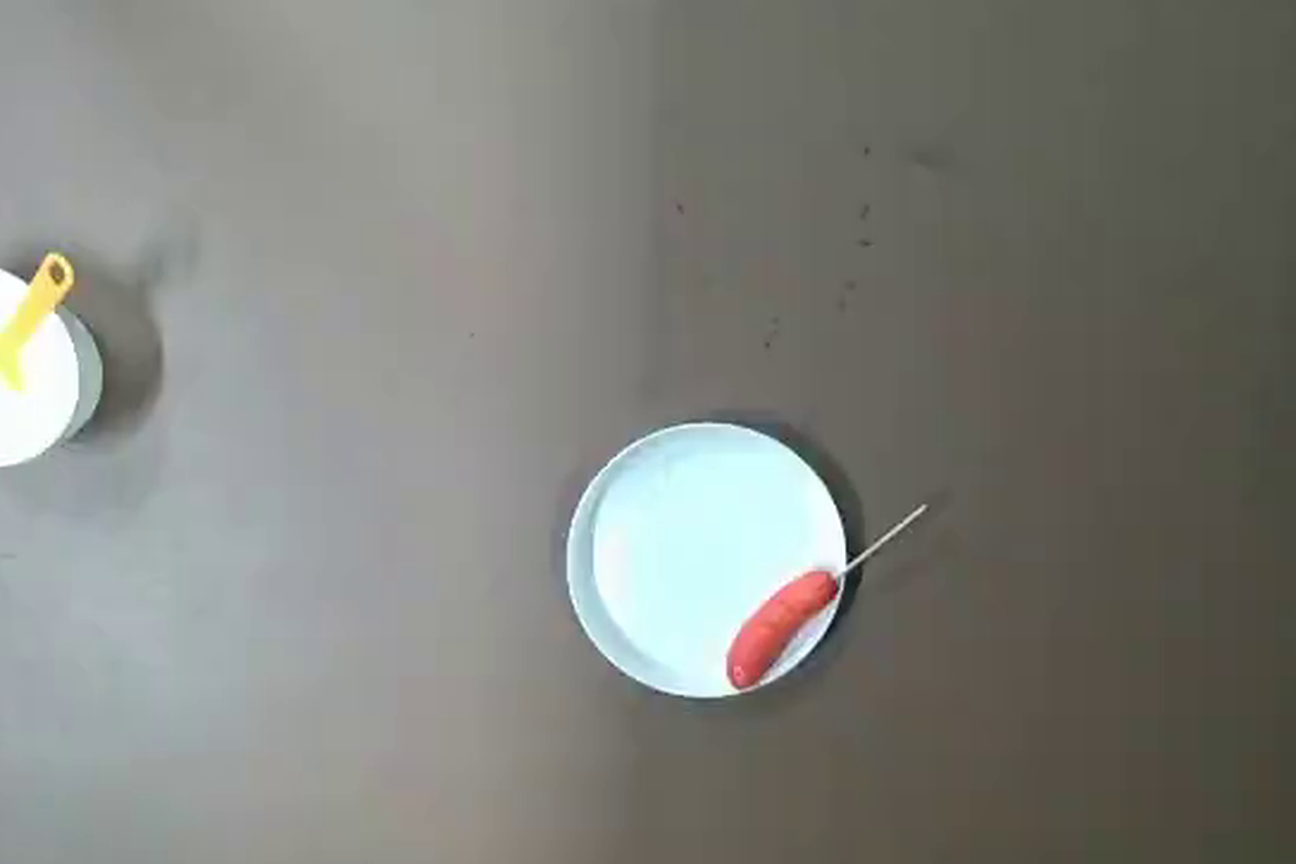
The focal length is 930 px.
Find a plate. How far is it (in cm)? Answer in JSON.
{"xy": [706, 515], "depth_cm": 61.4}
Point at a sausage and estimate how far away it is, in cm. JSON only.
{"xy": [806, 596], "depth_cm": 60.1}
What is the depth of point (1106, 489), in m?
0.624
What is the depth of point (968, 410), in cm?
61.1
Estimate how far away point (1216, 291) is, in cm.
60.1
